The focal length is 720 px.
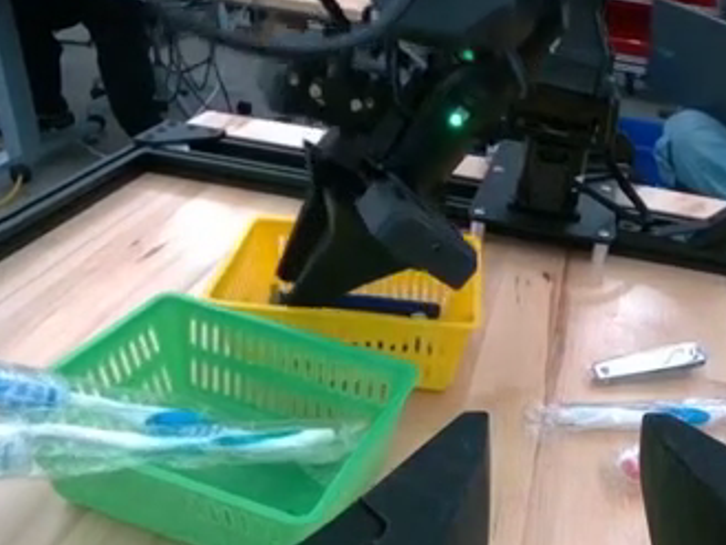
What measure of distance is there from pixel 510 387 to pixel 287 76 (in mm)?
223

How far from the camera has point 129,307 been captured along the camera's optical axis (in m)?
0.507

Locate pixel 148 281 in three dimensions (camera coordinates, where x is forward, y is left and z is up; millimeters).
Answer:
(537, 145, -8)

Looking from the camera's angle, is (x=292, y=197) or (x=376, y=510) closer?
(x=376, y=510)

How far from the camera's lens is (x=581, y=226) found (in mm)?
596

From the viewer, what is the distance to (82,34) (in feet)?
11.215

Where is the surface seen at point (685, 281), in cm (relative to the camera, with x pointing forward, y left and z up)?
(56.2, -26.9, -0.6)

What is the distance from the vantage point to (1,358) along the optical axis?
0.456m

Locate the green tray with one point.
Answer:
[235, 409]

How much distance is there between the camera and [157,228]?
2.006 ft

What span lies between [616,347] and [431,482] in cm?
43.1

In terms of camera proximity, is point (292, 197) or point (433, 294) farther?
point (292, 197)

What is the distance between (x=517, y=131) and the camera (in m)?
0.589

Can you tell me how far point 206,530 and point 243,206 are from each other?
38.3cm

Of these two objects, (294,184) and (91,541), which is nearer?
(91,541)

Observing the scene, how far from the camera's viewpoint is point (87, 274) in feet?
1.786

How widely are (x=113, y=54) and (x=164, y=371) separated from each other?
264.7 cm

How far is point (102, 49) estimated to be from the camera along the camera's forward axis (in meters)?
2.832
